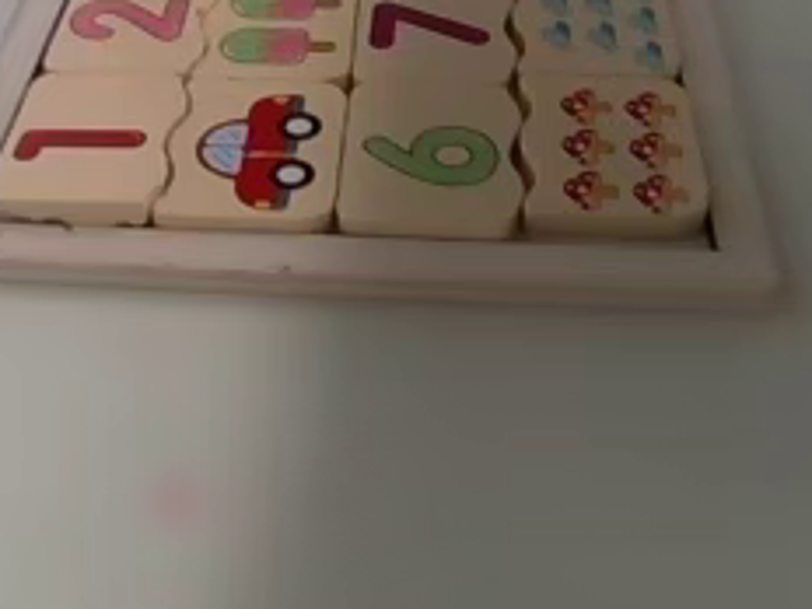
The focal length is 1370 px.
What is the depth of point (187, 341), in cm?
20.0
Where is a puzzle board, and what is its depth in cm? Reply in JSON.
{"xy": [365, 29], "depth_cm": 25.2}
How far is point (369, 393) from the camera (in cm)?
19.1
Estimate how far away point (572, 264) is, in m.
0.206
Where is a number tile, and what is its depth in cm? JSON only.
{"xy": [428, 145], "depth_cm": 22.6}
